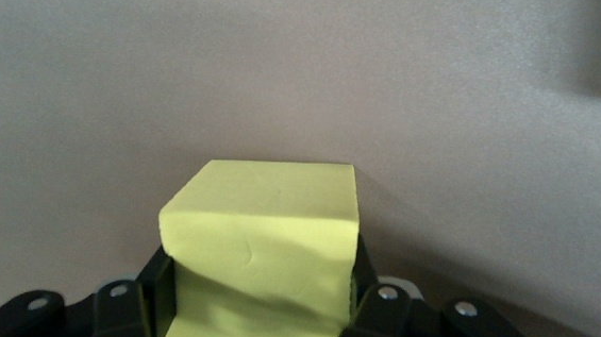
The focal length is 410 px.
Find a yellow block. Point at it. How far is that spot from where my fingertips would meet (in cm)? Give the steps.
Where the fingertips would meet: at (265, 265), depth ~ 16.4 cm
Yellow block: at (259, 235), depth ~ 12.6 cm
Ahead = object depth - fingertip depth = 12.6 - 16.4 = -3.8 cm
Right of the fingertips ~ 0.0 cm
Down from the fingertips ~ -2.4 cm
Distance = sqrt(ahead**2 + right**2 + down**2) = sqrt((-3.8)**2 + 0.0**2 + (-2.4)**2) = 4.5 cm
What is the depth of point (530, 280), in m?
0.181
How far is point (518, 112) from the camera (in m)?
0.171
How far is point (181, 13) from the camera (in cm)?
17.8
